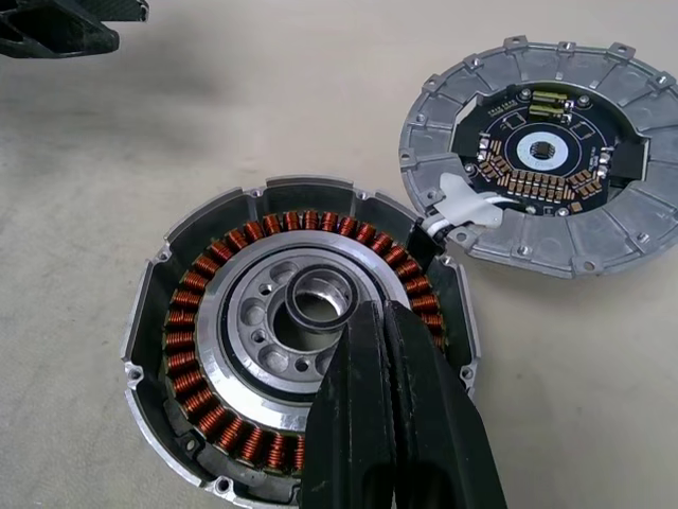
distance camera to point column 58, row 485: 11.2 cm
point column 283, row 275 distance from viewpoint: 12.3 cm
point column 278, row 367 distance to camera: 11.0 cm
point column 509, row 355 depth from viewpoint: 13.4 cm
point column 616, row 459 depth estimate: 11.7 cm
